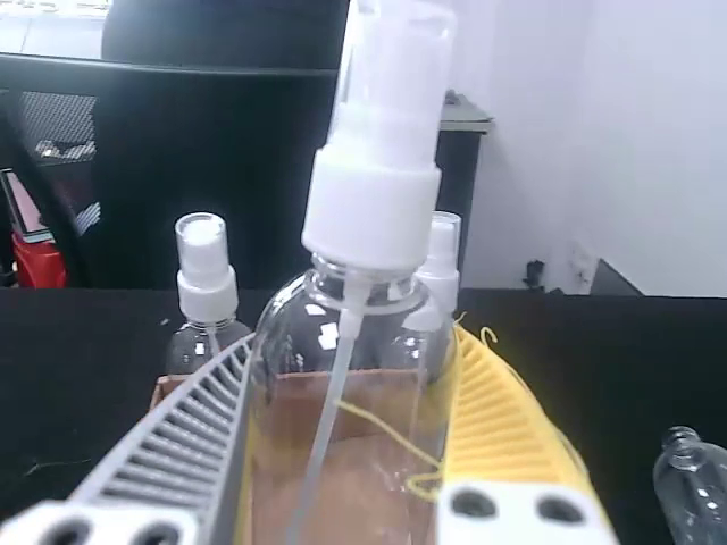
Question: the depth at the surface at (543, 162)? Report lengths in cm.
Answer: Roughly 148.6 centimeters

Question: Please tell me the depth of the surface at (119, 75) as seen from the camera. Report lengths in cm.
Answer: Roughly 53.3 centimeters

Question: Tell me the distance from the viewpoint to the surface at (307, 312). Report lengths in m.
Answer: Roughly 0.103 meters

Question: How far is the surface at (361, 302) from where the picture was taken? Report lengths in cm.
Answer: Roughly 9.9 centimeters

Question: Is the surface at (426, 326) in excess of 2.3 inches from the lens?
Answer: Yes

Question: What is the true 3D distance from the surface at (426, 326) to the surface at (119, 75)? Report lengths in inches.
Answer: Roughly 21.3 inches

